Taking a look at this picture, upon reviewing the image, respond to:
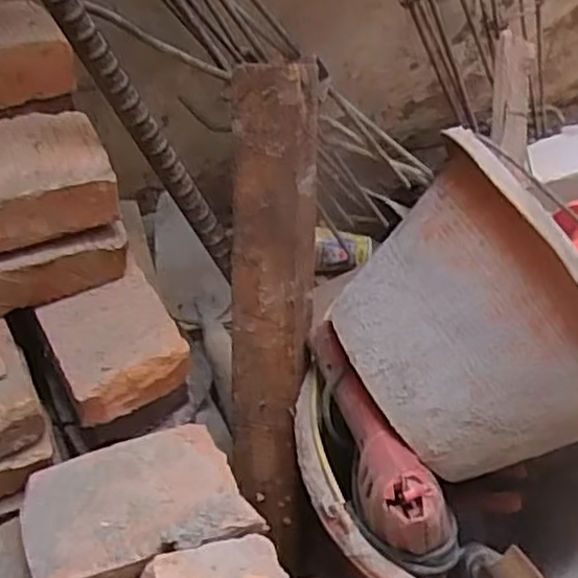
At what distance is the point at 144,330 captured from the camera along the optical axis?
0.547 m

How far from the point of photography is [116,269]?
568 mm

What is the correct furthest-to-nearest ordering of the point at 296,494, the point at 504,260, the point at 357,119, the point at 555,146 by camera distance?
the point at 555,146
the point at 357,119
the point at 296,494
the point at 504,260

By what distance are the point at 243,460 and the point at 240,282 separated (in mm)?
159

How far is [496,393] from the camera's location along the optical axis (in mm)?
473

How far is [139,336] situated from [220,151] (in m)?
0.469

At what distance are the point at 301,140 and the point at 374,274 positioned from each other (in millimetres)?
112

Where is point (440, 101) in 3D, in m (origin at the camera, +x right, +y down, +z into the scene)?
(0.224, -0.277, 1.098)

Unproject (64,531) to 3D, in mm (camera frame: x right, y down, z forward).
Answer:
(-148, 160, 478)

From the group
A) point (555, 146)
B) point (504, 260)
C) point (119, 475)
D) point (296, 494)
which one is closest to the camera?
point (504, 260)

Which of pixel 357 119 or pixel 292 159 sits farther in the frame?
pixel 357 119

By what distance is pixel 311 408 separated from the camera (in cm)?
57.5

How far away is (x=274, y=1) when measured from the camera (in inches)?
33.83

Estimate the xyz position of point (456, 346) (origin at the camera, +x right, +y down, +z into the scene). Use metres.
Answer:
(0.108, 0.037, 0.478)

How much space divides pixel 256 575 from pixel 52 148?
0.329 meters

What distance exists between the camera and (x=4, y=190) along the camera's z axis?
19.40 inches

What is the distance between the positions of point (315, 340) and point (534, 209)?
20.7cm

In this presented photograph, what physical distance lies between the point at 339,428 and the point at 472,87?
29.17 inches

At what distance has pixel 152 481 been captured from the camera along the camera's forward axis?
1.677 ft

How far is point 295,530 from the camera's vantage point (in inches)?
25.00

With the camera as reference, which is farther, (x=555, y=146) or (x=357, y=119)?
(x=555, y=146)

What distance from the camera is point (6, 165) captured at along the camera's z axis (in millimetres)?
512

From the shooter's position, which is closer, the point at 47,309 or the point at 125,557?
the point at 125,557
